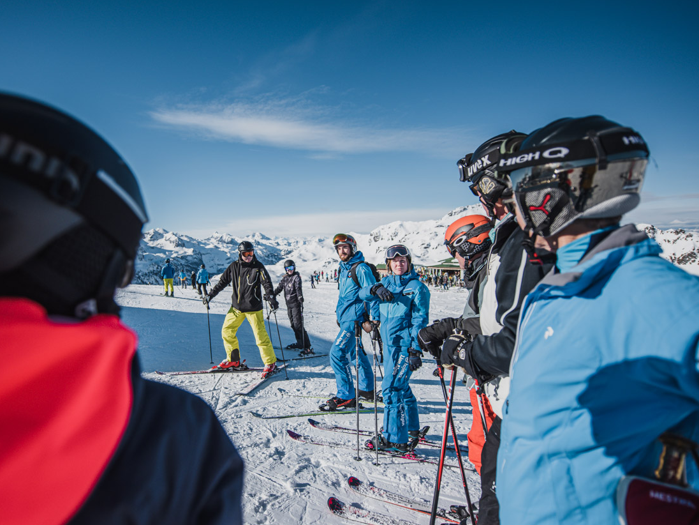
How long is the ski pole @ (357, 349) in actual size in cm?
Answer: 130 centimeters
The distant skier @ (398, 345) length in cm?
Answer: 163 centimeters
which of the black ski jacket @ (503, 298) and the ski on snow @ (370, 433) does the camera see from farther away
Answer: the ski on snow
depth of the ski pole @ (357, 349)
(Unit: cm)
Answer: 379 centimeters
